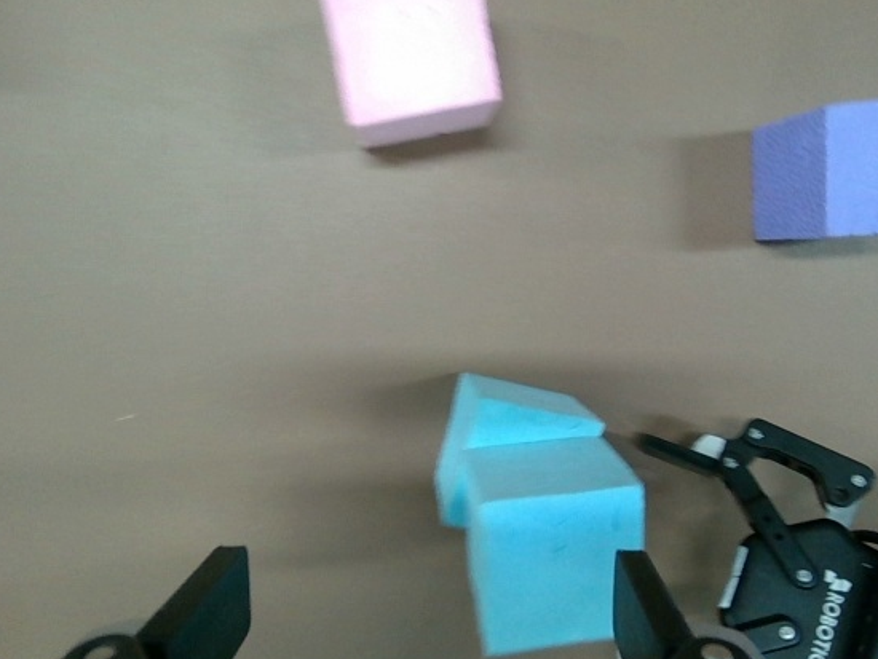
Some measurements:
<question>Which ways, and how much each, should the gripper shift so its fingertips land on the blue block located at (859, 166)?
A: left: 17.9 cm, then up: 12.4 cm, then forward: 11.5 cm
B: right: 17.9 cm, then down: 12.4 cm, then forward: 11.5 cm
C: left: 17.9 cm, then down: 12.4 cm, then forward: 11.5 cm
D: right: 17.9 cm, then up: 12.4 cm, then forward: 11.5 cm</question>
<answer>D</answer>
